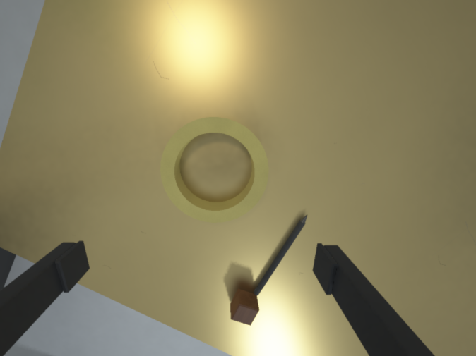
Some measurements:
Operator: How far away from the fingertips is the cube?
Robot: 7.5 inches
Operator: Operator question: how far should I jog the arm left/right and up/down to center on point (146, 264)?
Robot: left 3.4 inches, then down 4.5 inches
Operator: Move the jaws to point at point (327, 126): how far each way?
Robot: right 4.4 inches, then up 2.0 inches
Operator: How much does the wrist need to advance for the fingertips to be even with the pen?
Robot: 5.1 inches
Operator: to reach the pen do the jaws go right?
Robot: yep
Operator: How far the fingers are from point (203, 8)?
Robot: 8.0 inches
